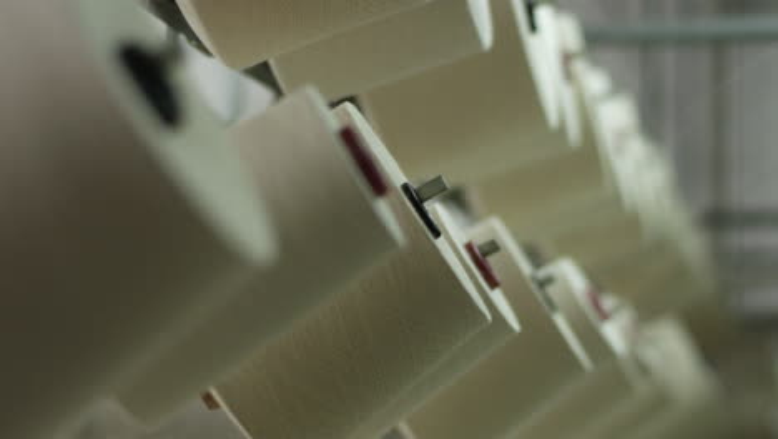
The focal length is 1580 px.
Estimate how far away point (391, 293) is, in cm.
104.1
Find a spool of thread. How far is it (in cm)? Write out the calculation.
Location: (310, 243)
Edge pixels: (150, 423), (353, 133)
Apparent size = sqrt((353 - 150)^2 + (423 - 133)^2) = 354 px
Physical size: about 20.0 cm
Distance = focal length * physical size / apparent size = 1580 * 20.0 / 354 = 89.3 cm
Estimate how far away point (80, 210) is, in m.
0.73
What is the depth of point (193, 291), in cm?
78.0
